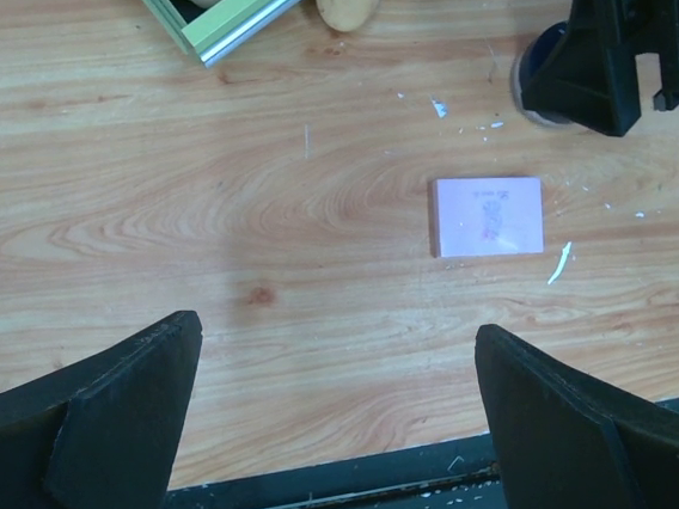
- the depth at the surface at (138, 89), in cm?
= 32.5
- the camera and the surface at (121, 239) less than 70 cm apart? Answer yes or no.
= Yes
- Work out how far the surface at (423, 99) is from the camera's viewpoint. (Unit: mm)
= 351
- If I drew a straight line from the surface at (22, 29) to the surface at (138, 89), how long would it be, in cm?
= 7.7
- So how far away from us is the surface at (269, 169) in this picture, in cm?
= 33.5
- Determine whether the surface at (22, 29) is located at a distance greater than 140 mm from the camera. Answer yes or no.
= Yes
